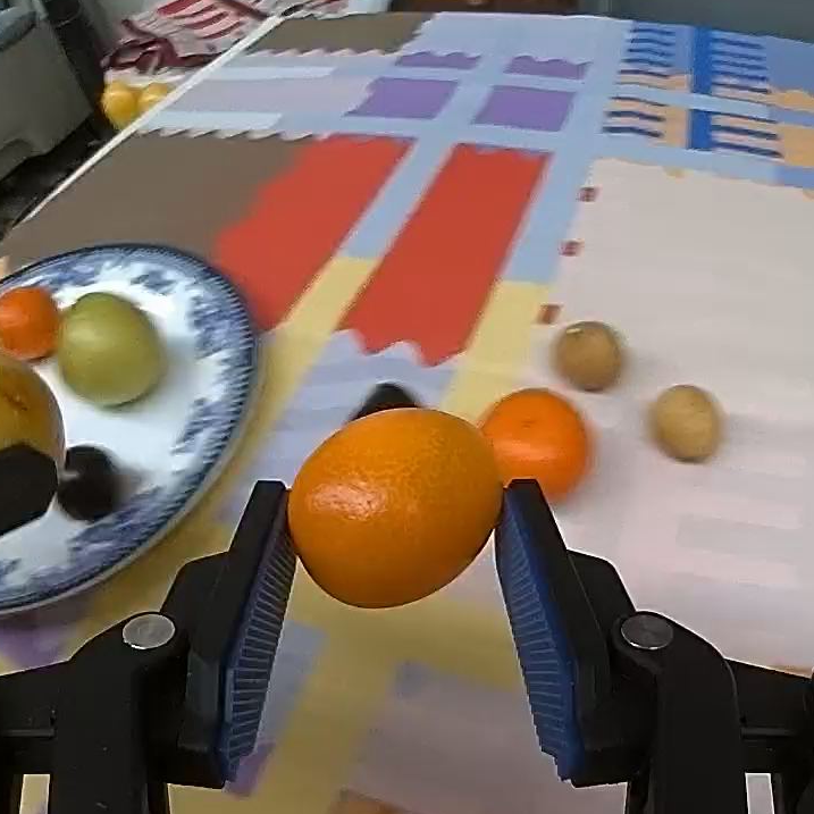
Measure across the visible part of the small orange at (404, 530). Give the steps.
Real span ≈ 2.9 cm
Opposite edges: (362, 418), (429, 594)
Apparent span = √((429 - 362)² + (594 - 418)²) = 188 px
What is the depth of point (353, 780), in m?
0.169
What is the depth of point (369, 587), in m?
0.100
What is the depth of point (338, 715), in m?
0.184
